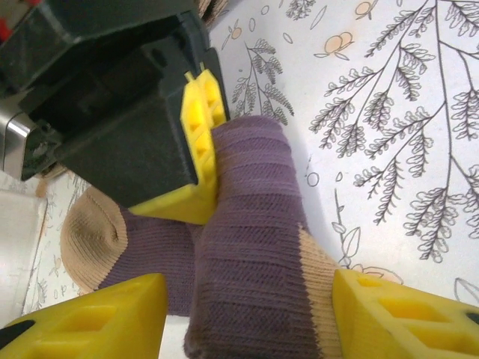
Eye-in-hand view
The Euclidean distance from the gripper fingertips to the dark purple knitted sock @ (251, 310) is 0.7 cm.
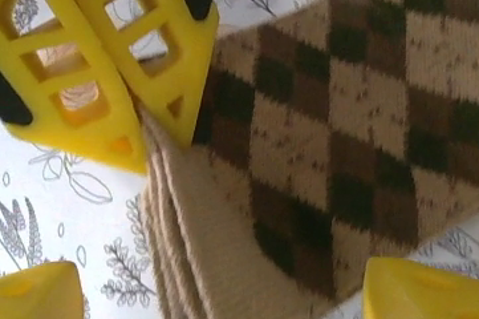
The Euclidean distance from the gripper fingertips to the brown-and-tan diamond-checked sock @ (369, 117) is 7.6 cm.
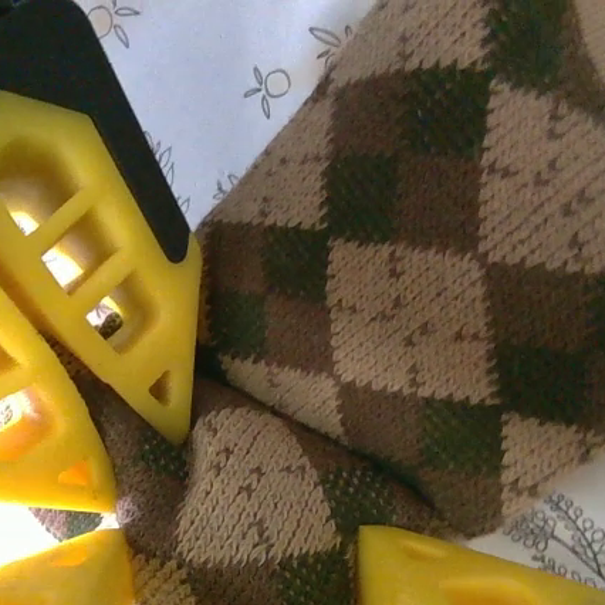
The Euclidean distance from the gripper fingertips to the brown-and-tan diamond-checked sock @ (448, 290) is 5.4 cm.
